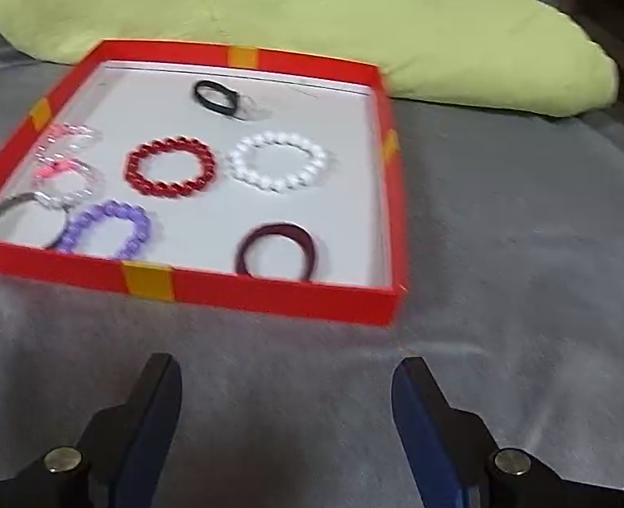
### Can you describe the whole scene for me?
A shallow red box with yellow patches and a white inside sits on a grey fabric surface, holding several bracelets and bands in different colours. A yellow-green, soft cloth item lies behind it. Two dark gripper fingers reach in from the bottom of the picture.

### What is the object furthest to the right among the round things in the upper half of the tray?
It is a bracelet made of white beads.

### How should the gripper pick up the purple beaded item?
Grip it gently and lift it slowly so the string holding the beads isn't strained.

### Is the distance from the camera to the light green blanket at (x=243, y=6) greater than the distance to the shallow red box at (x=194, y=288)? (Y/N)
Y

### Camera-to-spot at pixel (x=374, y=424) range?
22.0 centimetres

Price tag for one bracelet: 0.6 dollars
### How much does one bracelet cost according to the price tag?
One bracelet costs 0.6 dollars.

